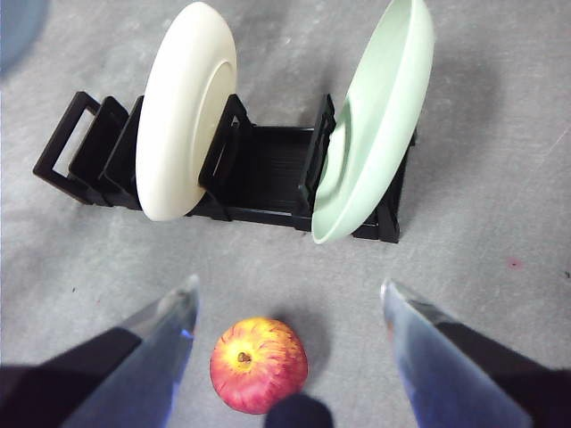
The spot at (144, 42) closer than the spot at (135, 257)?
No
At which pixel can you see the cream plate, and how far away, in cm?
(183, 111), 29.5 cm
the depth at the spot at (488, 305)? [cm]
Around 31.7 cm
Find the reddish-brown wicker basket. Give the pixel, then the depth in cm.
No reddish-brown wicker basket in this image
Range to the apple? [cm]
Around 29.4 cm
